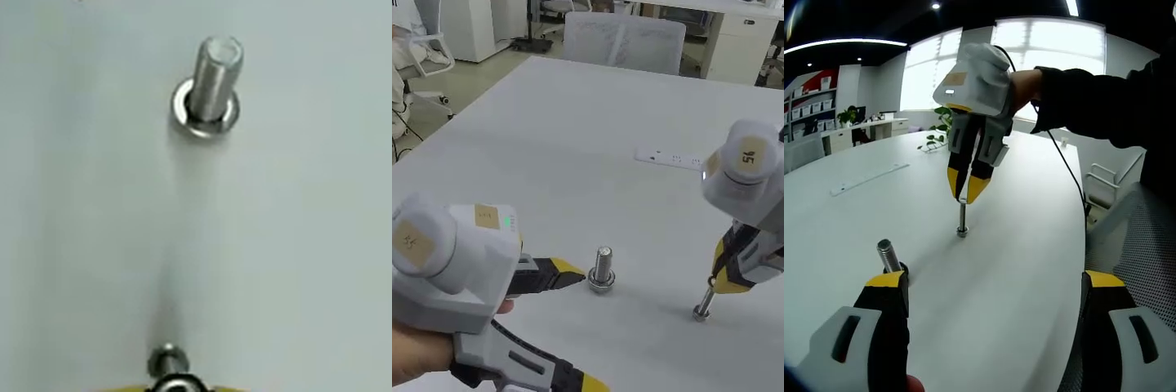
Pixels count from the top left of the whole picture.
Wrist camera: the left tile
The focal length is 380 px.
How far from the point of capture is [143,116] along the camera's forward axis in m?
0.211

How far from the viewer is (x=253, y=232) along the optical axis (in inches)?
7.94

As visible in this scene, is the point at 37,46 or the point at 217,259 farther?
the point at 37,46

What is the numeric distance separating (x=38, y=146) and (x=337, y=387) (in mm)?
215

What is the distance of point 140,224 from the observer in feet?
0.642

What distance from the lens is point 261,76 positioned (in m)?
0.227

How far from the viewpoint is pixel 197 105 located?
0.186 meters

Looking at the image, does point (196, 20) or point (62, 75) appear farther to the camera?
point (196, 20)

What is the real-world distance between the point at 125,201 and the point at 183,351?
0.083 m

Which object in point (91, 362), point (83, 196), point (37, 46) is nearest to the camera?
point (91, 362)

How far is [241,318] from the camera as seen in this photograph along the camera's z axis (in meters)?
0.189

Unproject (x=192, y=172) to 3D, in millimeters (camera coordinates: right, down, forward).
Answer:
(-2, -13, 206)

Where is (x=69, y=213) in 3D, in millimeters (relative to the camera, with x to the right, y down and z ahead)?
(-66, 9, 193)

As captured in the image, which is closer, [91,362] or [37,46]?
[91,362]

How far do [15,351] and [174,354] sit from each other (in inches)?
3.28

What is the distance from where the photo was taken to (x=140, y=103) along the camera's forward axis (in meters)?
0.213

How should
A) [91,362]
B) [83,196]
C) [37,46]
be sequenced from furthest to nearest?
[37,46], [83,196], [91,362]

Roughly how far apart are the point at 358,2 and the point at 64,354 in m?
0.319

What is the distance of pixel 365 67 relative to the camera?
24.1 centimetres

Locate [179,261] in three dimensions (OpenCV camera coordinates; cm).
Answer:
(-0.8, 3.3, 19.3)

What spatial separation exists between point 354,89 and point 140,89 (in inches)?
5.51

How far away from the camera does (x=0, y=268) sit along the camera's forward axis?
18.1cm
